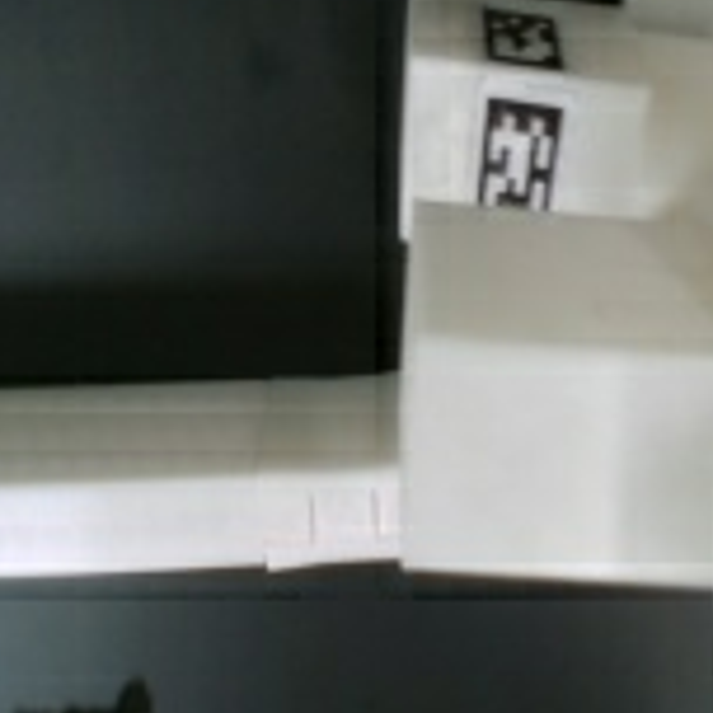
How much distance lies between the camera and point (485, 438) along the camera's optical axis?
0.14 metres

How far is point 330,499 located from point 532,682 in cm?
11.1

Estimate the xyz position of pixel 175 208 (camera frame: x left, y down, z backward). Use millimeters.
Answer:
(55, -26, -234)

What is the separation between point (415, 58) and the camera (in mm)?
189

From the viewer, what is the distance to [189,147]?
227mm

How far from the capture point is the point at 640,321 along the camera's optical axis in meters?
0.13

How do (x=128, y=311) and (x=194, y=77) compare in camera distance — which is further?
(x=128, y=311)

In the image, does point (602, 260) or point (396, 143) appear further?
point (396, 143)

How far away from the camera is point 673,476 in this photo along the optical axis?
0.14m

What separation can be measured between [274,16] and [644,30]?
105 mm

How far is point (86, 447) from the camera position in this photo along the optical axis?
23.8 centimetres

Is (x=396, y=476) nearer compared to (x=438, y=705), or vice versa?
(x=396, y=476)

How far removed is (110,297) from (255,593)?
0.266 feet

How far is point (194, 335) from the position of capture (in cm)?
24.8

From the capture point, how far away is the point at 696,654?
282 millimetres

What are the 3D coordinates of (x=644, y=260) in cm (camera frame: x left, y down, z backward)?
(-5.7, -1.1, -14.2)

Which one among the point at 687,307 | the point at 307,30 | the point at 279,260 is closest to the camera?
the point at 687,307

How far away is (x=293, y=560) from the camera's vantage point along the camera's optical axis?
0.770ft

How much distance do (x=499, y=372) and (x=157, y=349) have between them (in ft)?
0.49

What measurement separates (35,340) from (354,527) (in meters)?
0.11

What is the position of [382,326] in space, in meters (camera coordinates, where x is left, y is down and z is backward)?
(-0.008, -0.006, -0.243)

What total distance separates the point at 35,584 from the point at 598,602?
0.21 m

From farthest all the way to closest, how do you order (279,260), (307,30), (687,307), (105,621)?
(105,621), (279,260), (307,30), (687,307)
